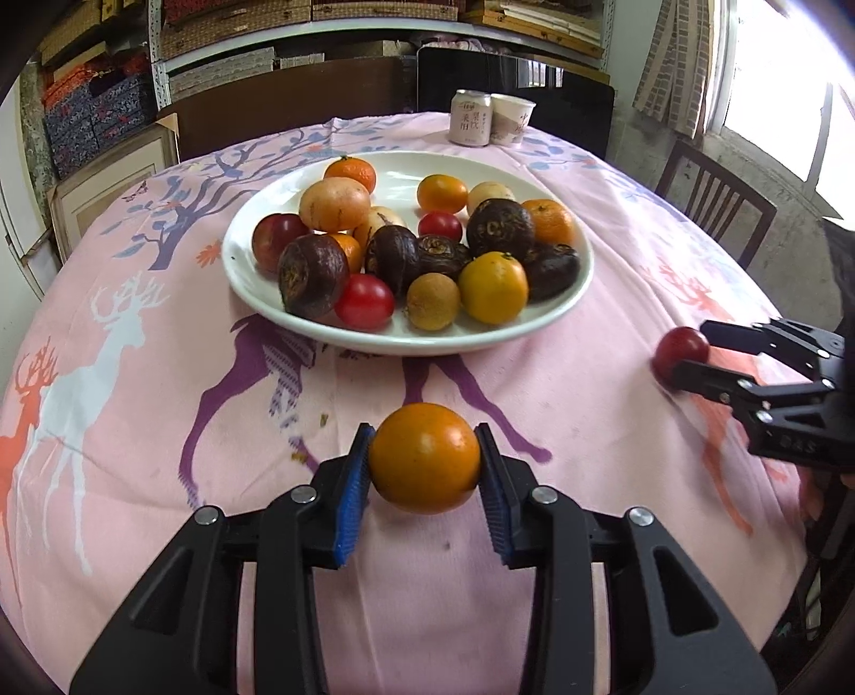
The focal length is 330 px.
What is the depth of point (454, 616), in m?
0.093
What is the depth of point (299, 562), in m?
0.055
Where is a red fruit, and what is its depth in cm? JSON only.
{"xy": [679, 348], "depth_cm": 15.3}
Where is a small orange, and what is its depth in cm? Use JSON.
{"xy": [425, 455], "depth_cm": 9.3}
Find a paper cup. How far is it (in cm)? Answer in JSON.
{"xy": [511, 121], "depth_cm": 40.5}
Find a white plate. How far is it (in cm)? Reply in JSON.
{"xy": [577, 289], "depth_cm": 16.4}
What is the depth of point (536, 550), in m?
0.062
